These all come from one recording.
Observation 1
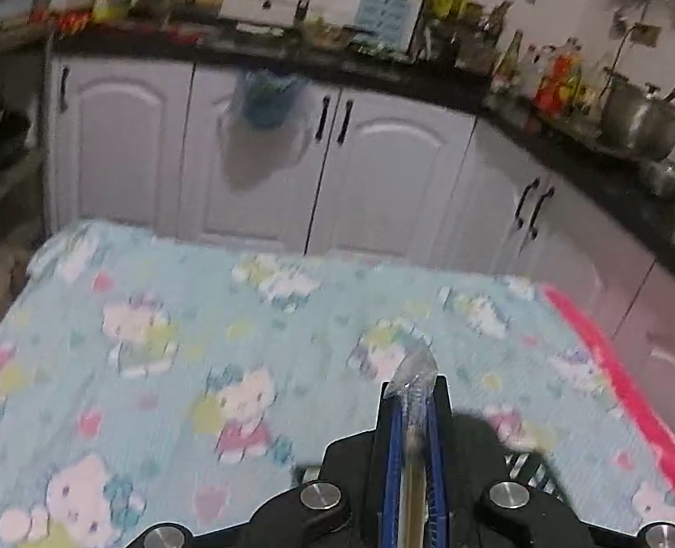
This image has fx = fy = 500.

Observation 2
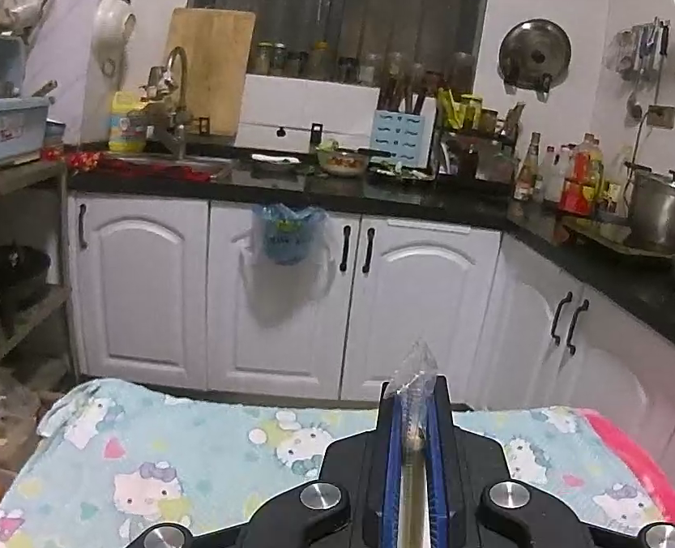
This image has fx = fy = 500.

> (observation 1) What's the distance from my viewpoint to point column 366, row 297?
648 millimetres
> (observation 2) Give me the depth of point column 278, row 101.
1752 millimetres
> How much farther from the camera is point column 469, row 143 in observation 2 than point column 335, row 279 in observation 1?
1056 millimetres
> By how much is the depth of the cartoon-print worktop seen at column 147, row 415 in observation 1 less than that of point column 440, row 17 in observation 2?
1353 millimetres
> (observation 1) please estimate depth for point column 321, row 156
1404 millimetres
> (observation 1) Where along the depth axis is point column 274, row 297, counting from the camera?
612 millimetres
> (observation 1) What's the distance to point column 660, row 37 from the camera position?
1279 millimetres
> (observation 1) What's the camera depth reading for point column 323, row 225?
1529 millimetres
